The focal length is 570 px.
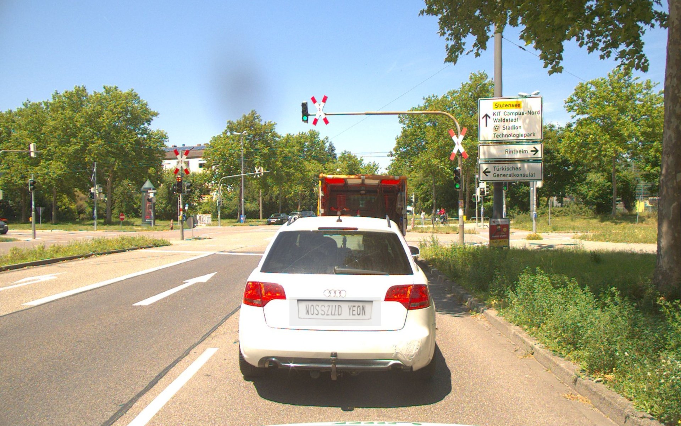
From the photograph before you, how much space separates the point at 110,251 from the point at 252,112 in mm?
58709

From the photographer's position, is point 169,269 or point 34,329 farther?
point 169,269

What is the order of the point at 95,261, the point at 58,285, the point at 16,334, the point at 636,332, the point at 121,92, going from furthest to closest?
the point at 121,92 → the point at 95,261 → the point at 58,285 → the point at 16,334 → the point at 636,332

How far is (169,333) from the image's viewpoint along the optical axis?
7064mm

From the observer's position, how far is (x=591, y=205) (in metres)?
60.6

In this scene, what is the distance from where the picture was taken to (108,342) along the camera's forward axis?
663 cm

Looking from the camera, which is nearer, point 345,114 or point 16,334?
point 16,334

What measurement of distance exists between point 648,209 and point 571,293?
60.7 meters

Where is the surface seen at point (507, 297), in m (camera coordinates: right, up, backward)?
(2.44, -1.27, -8.70)

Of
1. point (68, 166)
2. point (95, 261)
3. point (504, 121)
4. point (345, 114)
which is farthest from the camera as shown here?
point (68, 166)

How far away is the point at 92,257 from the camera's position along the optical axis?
18.5 m

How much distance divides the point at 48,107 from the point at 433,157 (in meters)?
49.2

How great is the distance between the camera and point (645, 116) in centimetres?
5321

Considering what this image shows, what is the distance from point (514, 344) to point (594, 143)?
4782cm

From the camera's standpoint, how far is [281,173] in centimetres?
7941

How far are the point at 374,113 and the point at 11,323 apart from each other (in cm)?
1889

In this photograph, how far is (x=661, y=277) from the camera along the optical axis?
26.5 ft

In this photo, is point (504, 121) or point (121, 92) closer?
point (504, 121)

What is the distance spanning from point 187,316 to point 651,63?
28.7ft

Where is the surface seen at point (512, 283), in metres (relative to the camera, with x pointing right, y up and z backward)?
(2.55, -1.07, -8.77)

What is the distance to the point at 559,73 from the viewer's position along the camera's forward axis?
1094 centimetres

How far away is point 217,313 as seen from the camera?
329 inches

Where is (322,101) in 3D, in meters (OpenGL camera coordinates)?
(-1.06, 4.53, -25.24)
